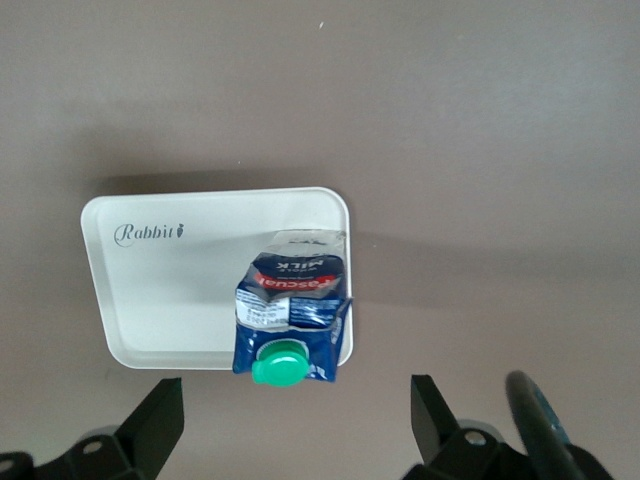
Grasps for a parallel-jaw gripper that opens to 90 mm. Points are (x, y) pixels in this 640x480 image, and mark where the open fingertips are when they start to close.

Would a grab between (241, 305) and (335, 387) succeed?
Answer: No

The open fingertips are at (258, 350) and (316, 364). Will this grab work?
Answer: No

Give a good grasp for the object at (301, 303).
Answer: [[229, 347], [351, 306]]

